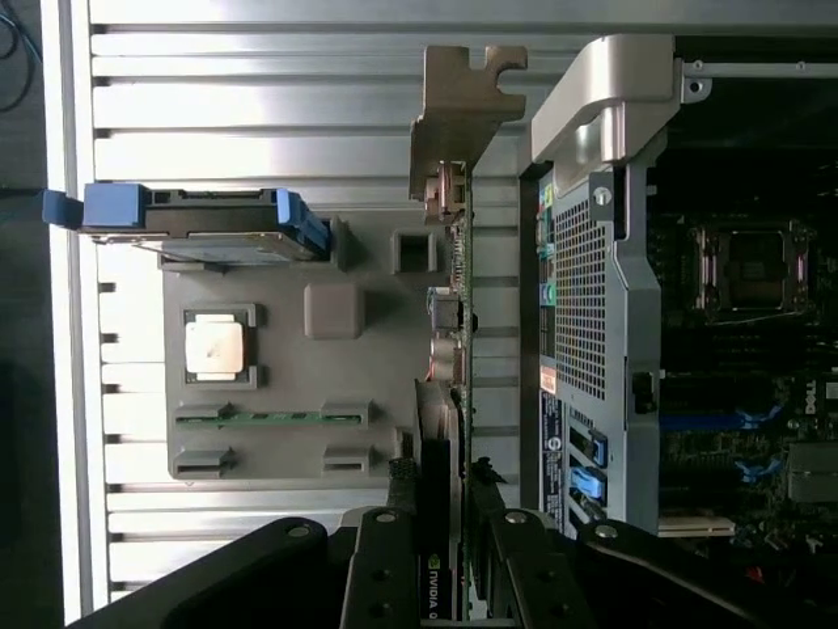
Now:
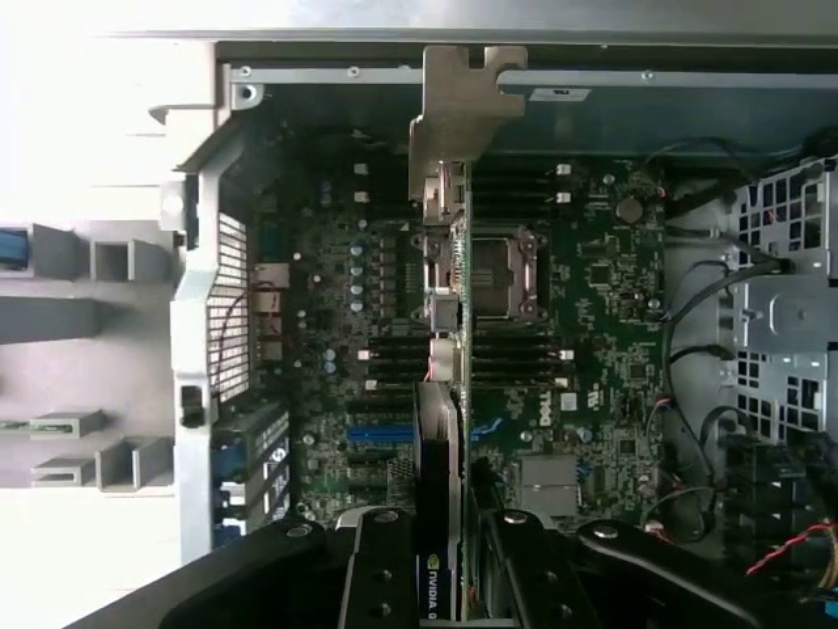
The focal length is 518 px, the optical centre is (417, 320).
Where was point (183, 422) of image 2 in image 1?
[635, 409]
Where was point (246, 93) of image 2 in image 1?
[693, 87]
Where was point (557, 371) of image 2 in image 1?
[824, 360]
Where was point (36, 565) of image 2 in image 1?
hidden
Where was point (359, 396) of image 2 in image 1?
hidden
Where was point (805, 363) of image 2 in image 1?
out of view
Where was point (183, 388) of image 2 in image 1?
[634, 375]
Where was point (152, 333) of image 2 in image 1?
[422, 324]
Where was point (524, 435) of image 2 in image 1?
[791, 423]
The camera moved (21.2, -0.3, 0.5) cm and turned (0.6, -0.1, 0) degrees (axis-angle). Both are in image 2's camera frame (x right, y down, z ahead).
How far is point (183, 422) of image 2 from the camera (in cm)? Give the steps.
Match in image 1: (635, 409)
Lens distortion: small
Corrected for the turn = (635, 409) rotated by (-0.6, 0.1, 0) degrees = (636, 415)
Shift in x = 636 - 183 = 453 px
Pixels from centre = 636 - 417 = 219 px
Depth = (focal length * move right - pixels from centre * move ahead) / shift = (518 * 21.2 - 219 * 0.5) / 453 = (10981.6 - 109.5) / 453 = 10872.1 / 453 = 24.0 cm
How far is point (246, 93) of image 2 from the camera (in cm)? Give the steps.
Match in image 1: (693, 87)
Lens distortion: small
Corrected for the turn = (693, 87) rotated by (-0.6, 0.1, 0) degrees = (693, 93)
Shift in x = 693 - 246 = 447 px
Pixels from centre = 693 - 417 = 276 px
Depth = (focal length * move right - pixels from centre * move ahead) / shift = (518 * 21.2 - 276 * 0.5) / 447 = (10981.6 - 138) / 447 = 10843.6 / 447 = 24.3 cm
